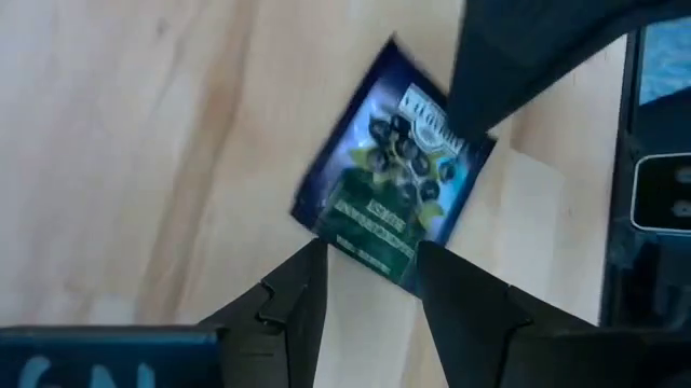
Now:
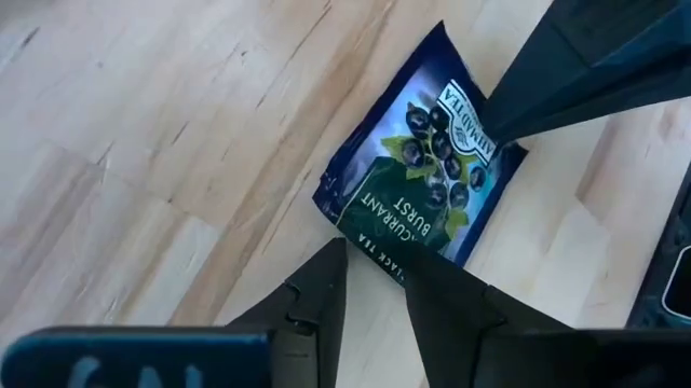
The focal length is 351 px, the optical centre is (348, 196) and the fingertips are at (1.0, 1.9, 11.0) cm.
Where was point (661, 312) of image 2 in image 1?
[633, 229]
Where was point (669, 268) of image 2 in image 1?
[631, 184]
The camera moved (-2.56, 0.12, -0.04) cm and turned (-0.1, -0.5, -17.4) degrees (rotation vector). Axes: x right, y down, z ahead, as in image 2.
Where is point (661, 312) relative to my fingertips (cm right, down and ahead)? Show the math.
In image 1: (633, 229)
Lens distortion: small
With the camera's turn undone = (633, 229) rotated by (0.1, 0.5, 17.4) degrees = (615, 313)
Parallax in x = 615 − 661 = -46 px
Pixels from centre = 615 − 348 = 267 px
Depth = (focal length × move right − pixels from centre × move ahead) ÷ parallax = (351 × (-2.56) − 267 × (-0.04)) ÷ (-46) = (-898.56 − (-10.68)) ÷ (-46) = -887.88 ÷ (-46) = 19.3 cm
Right of the camera ≈ 17.5 cm
Down from the camera ≈ 6.5 cm
From the fingertips = (right, down, depth) − fingertips = (17.5, 6.5, 19.3) − (1.0, 1.9, 11.0) = (16.5, 4.6, 8.3) cm
Would the fingertips close on that exact spot? no
